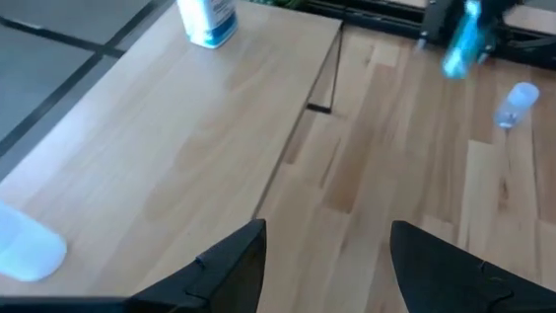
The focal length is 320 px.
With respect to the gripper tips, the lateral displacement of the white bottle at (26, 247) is 18.0 cm left.
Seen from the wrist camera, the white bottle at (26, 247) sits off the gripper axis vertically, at 4.8 cm down.
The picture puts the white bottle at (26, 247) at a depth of 19.2 cm.
